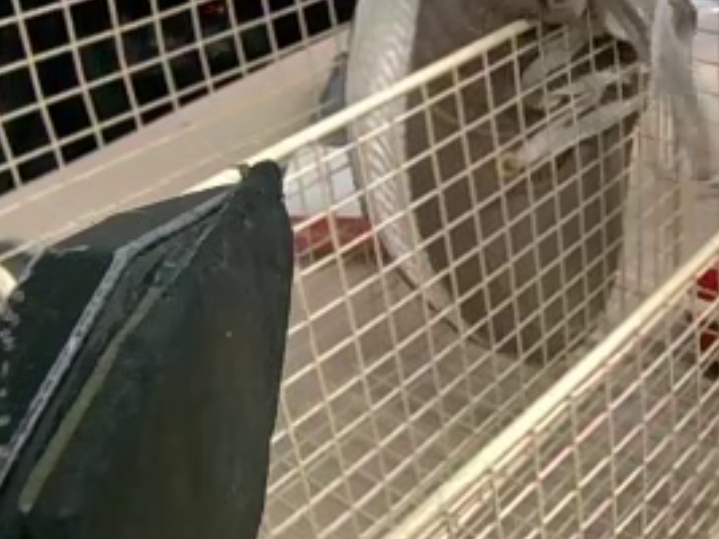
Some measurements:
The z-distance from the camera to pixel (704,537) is 35 cm.
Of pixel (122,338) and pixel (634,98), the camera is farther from pixel (634,98).
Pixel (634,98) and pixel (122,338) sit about 30 cm from each other.
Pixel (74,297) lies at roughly 7 cm from the camera.
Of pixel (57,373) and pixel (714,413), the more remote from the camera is pixel (714,413).
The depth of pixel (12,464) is 6 cm.
